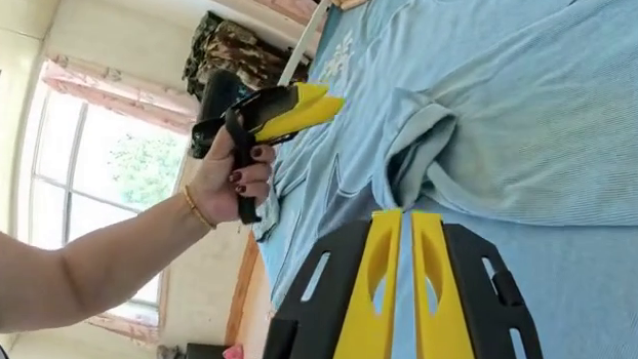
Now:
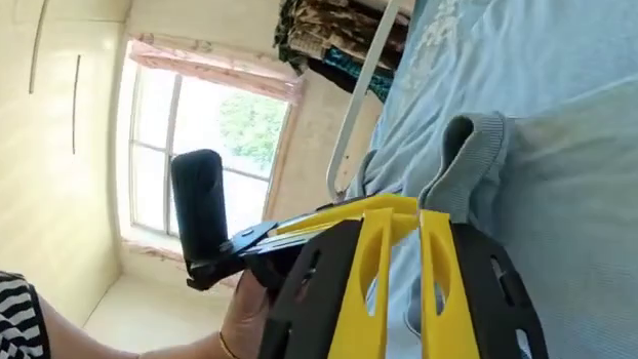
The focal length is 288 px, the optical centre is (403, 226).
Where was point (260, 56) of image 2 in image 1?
[166, 89]
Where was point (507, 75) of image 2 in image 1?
[376, 83]
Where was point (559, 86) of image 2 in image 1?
[400, 82]
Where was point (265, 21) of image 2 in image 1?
[175, 54]
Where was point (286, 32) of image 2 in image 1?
[197, 65]
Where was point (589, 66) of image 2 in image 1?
[413, 69]
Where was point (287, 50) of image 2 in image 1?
[195, 83]
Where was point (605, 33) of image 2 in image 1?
[422, 53]
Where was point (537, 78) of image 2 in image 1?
[391, 81]
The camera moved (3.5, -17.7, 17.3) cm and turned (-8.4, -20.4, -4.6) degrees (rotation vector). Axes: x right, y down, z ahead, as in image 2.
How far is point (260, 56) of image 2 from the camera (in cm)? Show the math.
Same point in image 1: (166, 89)
Lens distortion: too large to triangulate
Depth ≈ 250.4 cm
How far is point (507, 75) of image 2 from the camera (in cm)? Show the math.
Same point in image 1: (376, 83)
Lens distortion: too large to triangulate
Depth ≈ 27.2 cm
